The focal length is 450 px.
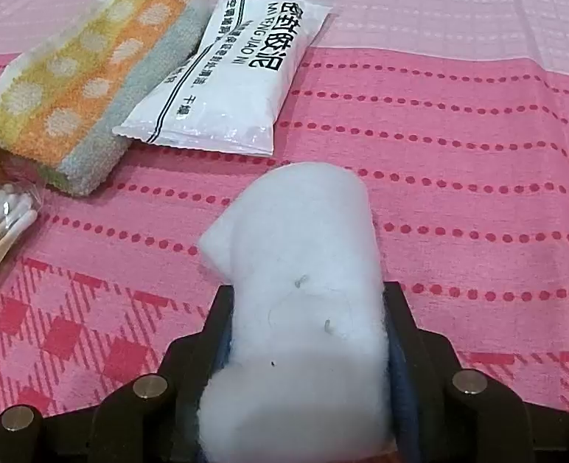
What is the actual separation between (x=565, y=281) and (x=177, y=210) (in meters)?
0.128

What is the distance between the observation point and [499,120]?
15.7cm

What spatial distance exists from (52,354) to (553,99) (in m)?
0.211

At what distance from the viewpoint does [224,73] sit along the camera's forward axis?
0.551 ft

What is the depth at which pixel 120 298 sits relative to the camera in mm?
138

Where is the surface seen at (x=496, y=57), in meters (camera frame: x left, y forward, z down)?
(-0.096, 0.179, -0.077)

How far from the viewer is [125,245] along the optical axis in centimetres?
14.8

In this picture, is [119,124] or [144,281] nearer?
[144,281]

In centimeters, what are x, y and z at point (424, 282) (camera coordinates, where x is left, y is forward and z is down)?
(-4.0, 12.6, 1.5)

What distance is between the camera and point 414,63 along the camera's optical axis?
0.181 metres

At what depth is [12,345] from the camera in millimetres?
132

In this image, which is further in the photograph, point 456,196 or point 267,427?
point 456,196

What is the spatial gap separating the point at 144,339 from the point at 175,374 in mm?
48

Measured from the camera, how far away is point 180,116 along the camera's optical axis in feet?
0.517

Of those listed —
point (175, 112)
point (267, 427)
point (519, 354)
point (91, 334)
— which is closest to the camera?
point (267, 427)

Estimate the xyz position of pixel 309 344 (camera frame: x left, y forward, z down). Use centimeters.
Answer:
(-0.5, 9.2, 2.3)

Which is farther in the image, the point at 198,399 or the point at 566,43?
the point at 566,43

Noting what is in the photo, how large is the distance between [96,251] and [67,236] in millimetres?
16

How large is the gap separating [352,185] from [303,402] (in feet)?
0.211

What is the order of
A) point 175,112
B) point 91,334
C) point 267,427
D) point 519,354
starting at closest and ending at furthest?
point 267,427 → point 519,354 → point 91,334 → point 175,112

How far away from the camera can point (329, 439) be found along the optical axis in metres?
0.083

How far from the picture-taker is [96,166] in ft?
0.501

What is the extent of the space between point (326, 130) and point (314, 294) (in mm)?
82
